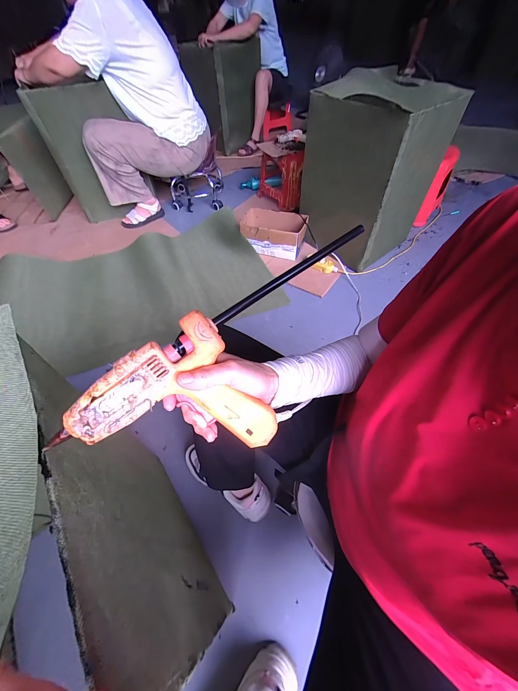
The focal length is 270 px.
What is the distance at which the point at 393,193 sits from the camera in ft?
3.20

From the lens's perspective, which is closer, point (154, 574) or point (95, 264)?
point (154, 574)

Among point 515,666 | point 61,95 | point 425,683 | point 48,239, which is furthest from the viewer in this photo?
point 48,239

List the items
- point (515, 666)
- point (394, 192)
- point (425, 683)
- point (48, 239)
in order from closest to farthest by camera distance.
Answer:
point (515, 666)
point (425, 683)
point (394, 192)
point (48, 239)

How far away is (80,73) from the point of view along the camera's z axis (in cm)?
104.5

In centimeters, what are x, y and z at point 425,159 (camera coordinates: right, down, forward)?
(60.1, -67.3, 98.5)

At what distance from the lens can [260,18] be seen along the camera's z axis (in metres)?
1.58

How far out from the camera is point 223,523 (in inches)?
26.56

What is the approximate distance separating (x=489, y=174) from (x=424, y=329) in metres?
2.14

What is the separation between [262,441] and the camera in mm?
296

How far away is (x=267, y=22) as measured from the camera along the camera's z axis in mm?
1619

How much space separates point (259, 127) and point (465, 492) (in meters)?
2.62

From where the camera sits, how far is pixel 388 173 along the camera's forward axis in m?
0.95

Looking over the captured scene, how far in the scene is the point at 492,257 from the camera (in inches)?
9.04

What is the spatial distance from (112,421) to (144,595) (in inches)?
7.63

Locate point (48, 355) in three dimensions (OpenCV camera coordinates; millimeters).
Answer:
(-761, 35, 986)

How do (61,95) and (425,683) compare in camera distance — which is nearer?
(425,683)

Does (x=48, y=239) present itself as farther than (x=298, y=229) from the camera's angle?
Yes

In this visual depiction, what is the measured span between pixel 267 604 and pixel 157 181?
196.1 centimetres

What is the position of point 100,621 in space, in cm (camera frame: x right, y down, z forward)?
(-11.2, 19.4, 19.2)

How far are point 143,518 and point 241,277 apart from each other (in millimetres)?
1006

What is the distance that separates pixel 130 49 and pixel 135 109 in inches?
7.16

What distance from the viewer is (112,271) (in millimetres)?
1196
